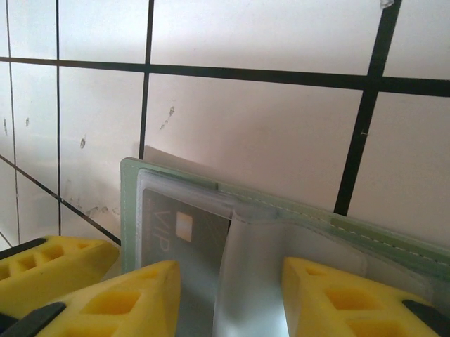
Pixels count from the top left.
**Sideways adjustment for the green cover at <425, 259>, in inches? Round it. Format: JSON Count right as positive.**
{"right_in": 2}

